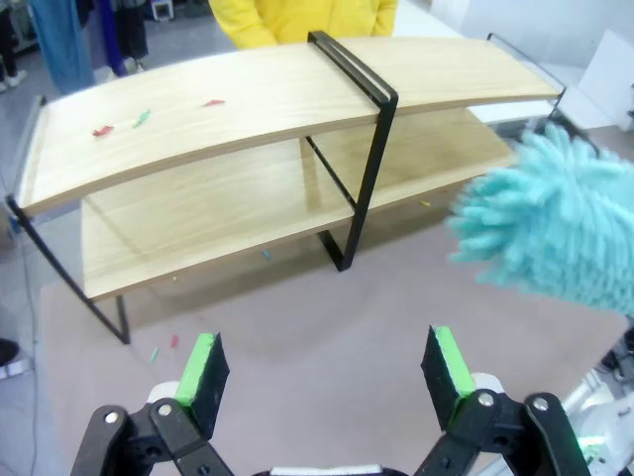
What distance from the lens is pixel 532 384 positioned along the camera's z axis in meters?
0.55

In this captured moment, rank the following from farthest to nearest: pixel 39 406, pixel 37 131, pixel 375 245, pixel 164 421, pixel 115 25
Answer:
pixel 115 25 → pixel 39 406 → pixel 375 245 → pixel 37 131 → pixel 164 421

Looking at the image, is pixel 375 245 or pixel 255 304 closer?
pixel 255 304

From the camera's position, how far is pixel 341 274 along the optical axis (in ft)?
2.13

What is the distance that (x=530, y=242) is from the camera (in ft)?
0.50

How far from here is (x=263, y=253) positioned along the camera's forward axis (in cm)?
65.9

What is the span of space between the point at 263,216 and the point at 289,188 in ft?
0.22

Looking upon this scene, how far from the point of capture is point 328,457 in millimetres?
471

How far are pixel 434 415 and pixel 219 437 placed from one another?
340 mm

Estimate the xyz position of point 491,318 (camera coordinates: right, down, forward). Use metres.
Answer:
(0.334, 0.144, 0.622)

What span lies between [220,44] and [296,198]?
271.1cm

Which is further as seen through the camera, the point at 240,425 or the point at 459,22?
the point at 459,22

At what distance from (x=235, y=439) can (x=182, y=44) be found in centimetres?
307.6

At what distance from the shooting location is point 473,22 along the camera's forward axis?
4.830 feet

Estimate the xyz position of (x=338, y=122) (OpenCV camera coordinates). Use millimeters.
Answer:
(23, -127, 365)

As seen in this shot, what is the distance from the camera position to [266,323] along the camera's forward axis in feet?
1.92

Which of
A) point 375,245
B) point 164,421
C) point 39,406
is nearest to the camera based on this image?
point 164,421

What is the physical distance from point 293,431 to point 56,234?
1759 mm

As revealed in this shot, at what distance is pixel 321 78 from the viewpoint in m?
0.41

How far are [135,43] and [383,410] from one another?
2.56m

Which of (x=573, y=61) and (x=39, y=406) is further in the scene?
(x=573, y=61)

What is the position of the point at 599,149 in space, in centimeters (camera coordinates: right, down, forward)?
(125.9, -41.8, 120.7)

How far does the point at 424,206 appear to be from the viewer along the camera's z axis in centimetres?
76.2
